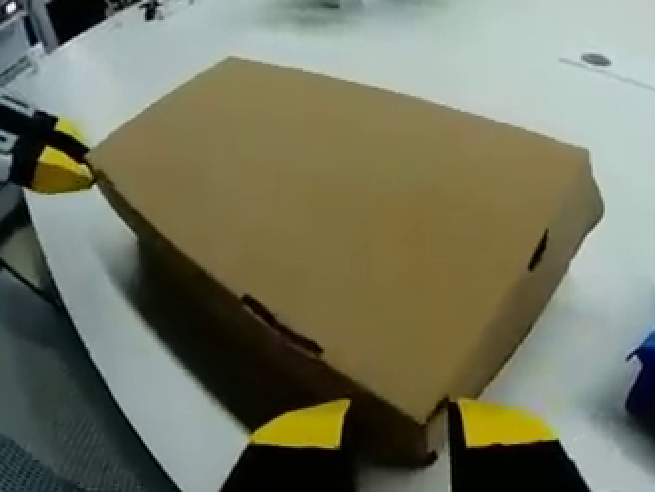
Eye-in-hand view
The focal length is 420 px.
How far is the surface at <96, 255> away from the surface at <164, 20> in centimeters? Answer: 87.8
Under 11 cm from the camera, the surface at <225, 389>? Answer yes or no. Answer: no
What is the depth value of the surface at <438, 118> in centimeters? Answer: 20.0
Along the viewing direction, how far away is the surface at <636, 405> in centimeters? Answer: 15.8
how far away is the surface at <96, 255> from the camera in this shot
Answer in centimeters. Answer: 33.6
